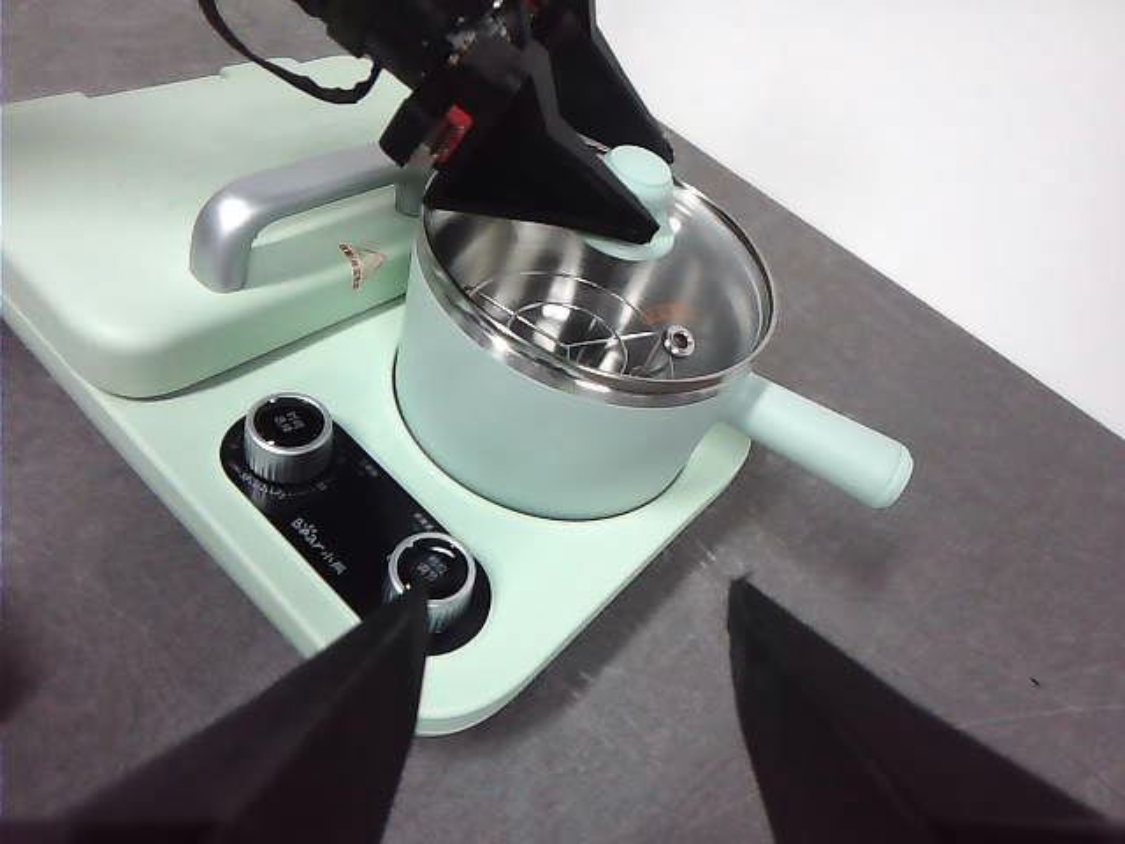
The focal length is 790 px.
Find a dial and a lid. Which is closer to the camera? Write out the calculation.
Dial: at (287, 435), depth ≈ 31.6 cm
Lid: at (630, 329), depth ≈ 34.8 cm
Depths: 31.6 < 34.8
Answer: dial
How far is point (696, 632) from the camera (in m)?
0.402
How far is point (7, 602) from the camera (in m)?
0.314
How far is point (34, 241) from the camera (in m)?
0.320
